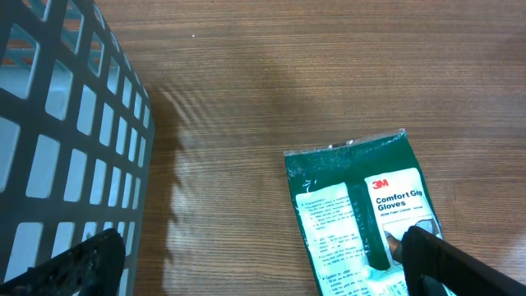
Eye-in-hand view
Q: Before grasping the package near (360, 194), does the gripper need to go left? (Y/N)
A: N.
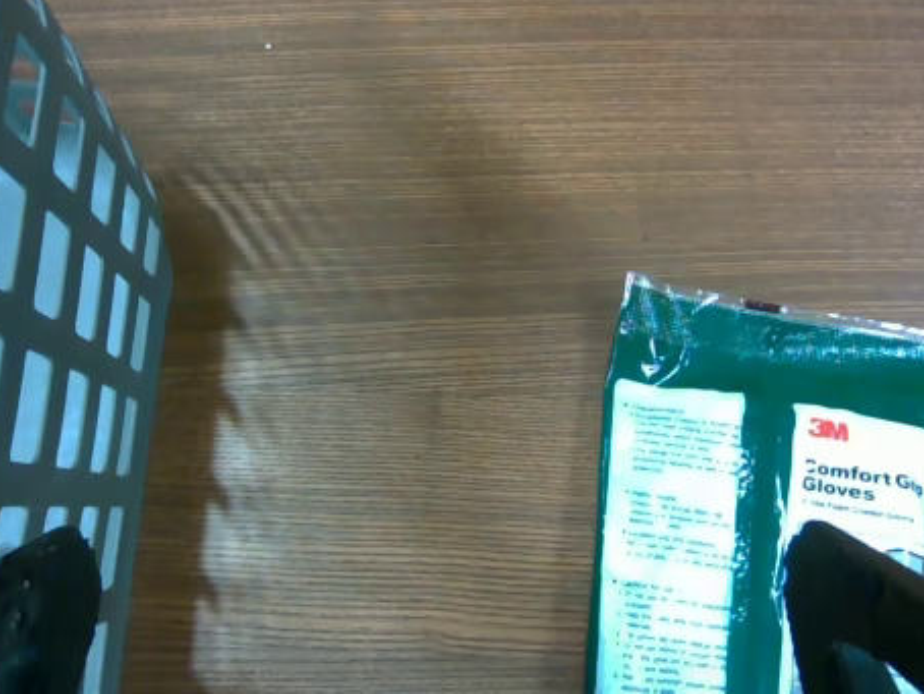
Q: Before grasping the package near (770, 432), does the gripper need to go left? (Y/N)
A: N.
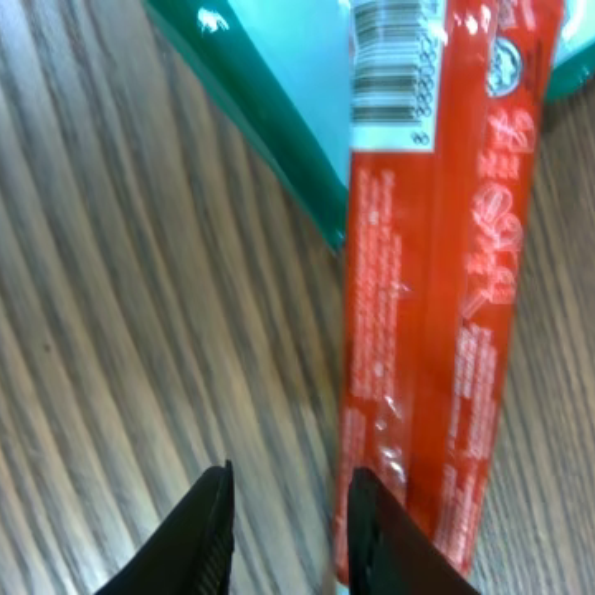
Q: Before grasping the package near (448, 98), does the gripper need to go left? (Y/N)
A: N.
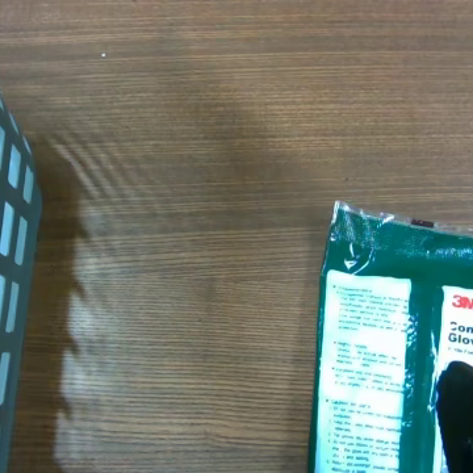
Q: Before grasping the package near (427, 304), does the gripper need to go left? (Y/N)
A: N.
